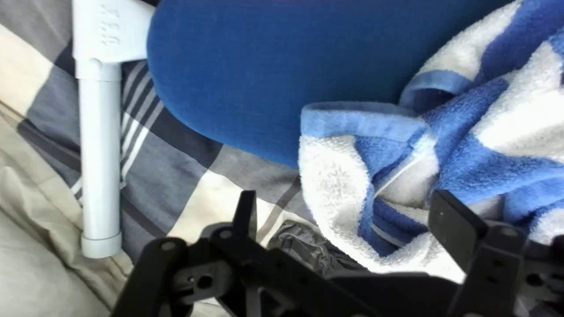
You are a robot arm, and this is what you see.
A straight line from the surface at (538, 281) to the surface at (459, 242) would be 2.7 cm long.
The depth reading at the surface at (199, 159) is 30.2 cm.
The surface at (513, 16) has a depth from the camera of 23.1 cm.
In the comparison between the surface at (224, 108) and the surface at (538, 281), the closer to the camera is the surface at (538, 281).
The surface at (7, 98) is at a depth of 26.1 cm.
